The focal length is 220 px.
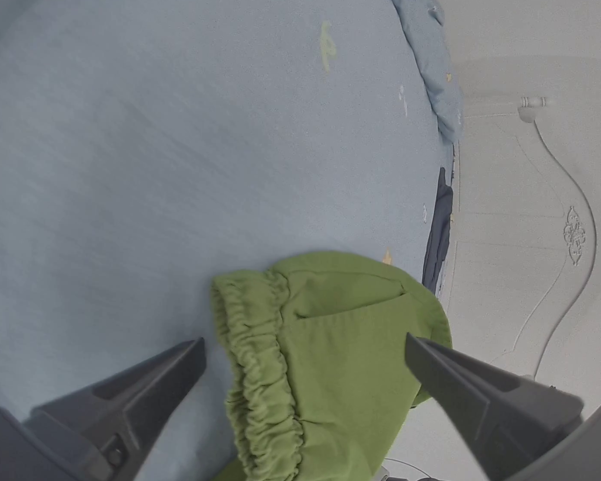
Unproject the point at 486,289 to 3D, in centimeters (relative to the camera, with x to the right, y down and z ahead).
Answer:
(71.1, 19.6, 69.3)

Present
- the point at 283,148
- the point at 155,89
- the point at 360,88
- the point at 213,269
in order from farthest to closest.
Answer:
the point at 360,88
the point at 283,148
the point at 213,269
the point at 155,89

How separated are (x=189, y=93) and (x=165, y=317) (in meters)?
0.086

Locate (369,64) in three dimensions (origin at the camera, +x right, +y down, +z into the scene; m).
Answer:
(0.072, -0.183, 0.188)

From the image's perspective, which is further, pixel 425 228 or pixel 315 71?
pixel 425 228

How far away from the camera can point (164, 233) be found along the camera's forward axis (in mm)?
72

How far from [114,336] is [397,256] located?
294 mm

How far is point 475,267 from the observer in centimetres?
74.2

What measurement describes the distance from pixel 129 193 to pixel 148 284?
0.103ft

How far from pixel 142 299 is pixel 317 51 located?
0.177 metres

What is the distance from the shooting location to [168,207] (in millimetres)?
72

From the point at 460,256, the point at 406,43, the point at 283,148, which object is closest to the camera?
the point at 283,148

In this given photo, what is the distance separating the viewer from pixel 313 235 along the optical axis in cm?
13.8

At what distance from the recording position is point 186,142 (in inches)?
2.91

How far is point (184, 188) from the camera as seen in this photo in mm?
76

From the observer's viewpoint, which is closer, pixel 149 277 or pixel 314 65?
pixel 149 277

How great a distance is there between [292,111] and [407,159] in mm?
245

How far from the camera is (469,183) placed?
83.4cm

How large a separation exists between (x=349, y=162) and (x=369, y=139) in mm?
50

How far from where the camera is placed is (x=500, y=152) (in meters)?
0.754

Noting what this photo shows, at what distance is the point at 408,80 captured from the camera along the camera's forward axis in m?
0.309

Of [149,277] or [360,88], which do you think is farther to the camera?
[360,88]

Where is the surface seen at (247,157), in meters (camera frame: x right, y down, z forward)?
(-0.024, -0.037, 0.096)
